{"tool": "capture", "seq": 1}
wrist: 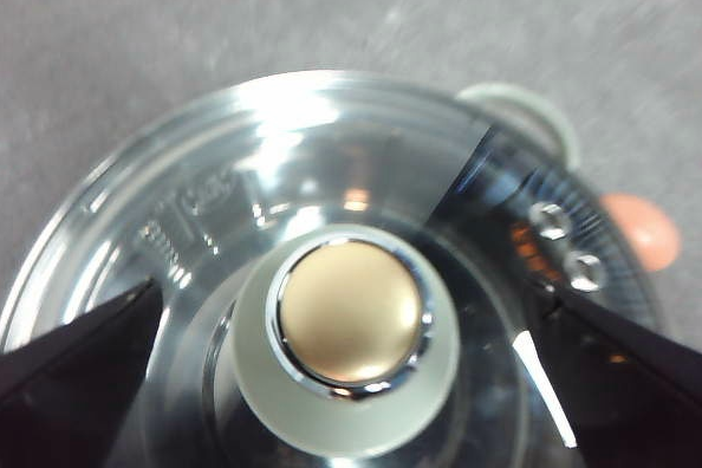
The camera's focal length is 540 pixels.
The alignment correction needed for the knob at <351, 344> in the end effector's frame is 2mm right and 18mm down.
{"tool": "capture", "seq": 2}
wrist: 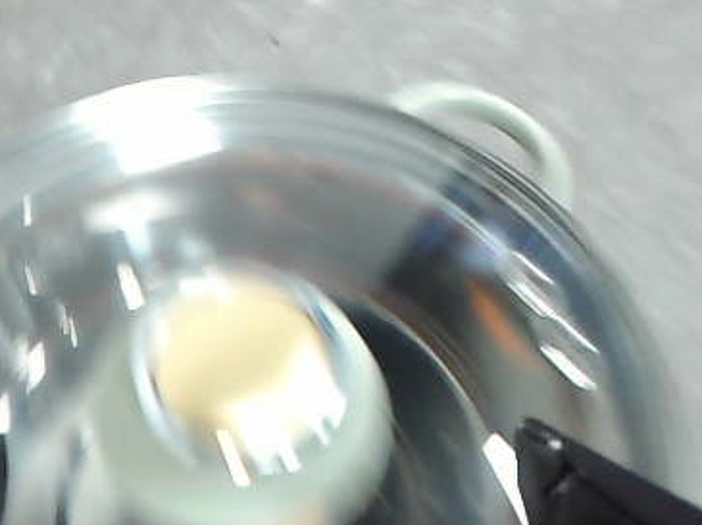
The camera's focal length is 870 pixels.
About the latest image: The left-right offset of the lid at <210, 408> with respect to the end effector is 11mm left.
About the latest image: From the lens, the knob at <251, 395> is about 183mm away.
